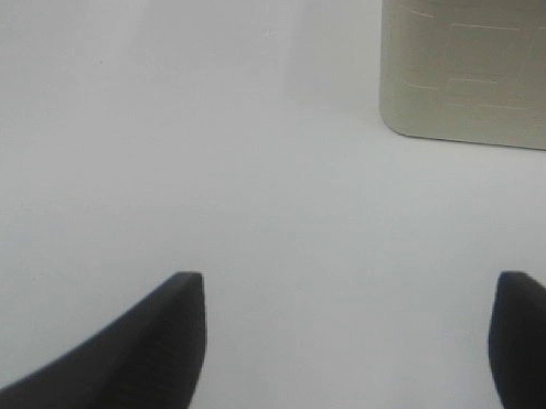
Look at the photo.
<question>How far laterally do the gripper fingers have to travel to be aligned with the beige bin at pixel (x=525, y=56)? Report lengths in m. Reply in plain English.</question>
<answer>The lateral shift required before the jaws line up with the beige bin at pixel (x=525, y=56) is 0.127 m right.</answer>
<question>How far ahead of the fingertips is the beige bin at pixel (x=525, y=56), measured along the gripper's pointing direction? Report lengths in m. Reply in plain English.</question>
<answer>Projected onto the approach axis, the distance from the fingertips to the beige bin at pixel (x=525, y=56) comes to 0.280 m.</answer>
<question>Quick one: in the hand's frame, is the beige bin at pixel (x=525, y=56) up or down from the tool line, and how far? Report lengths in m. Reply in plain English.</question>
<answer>Seen from the wrist camera, the beige bin at pixel (x=525, y=56) sits off the gripper axis vertically, at 0.009 m up.</answer>
